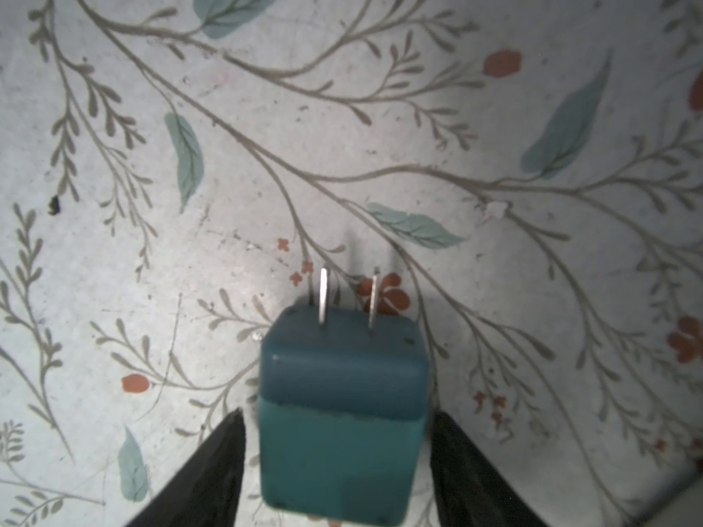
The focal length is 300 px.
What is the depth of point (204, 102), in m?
0.087
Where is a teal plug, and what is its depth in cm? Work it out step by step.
Location: (344, 367)
Edges: (260, 384), (427, 408)
Size in the image = √((427 - 260)² + (408 - 384)²) = 169 px
True size ≈ 4.2 cm
Depth = focal length · true size / size in the image = 300 · 4.2 / 169 = 7.5 cm
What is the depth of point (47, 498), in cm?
11.9
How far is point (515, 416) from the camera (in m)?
0.093
